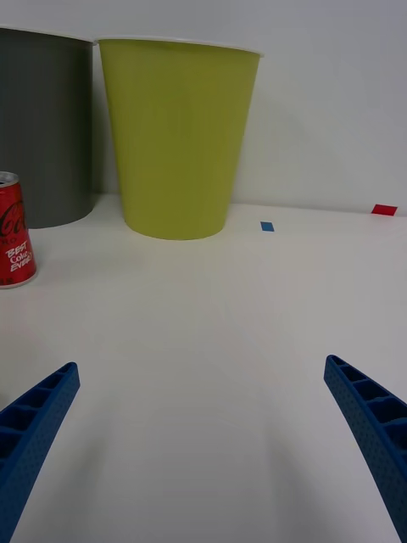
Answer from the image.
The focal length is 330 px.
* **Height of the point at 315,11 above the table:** 11.5 inches.
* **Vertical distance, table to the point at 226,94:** 7.2 inches.
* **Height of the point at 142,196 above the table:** 2.2 inches.
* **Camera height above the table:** 7.8 inches.
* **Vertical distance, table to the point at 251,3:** 11.6 inches.
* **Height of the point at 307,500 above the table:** 0.0 inches.
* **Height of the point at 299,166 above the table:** 2.9 inches.
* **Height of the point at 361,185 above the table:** 2.0 inches.
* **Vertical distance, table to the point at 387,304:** 0.0 inches.
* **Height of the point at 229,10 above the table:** 11.2 inches.
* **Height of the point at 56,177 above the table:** 2.7 inches.
